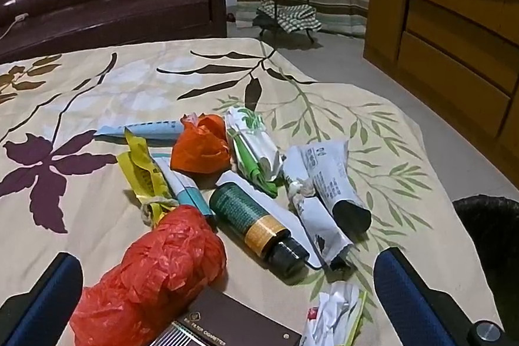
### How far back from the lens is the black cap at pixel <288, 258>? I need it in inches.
7.6 in

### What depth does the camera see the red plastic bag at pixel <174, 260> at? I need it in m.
0.162 m

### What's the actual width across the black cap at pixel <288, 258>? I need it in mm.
22 mm

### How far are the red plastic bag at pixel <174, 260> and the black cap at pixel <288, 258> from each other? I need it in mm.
66 mm

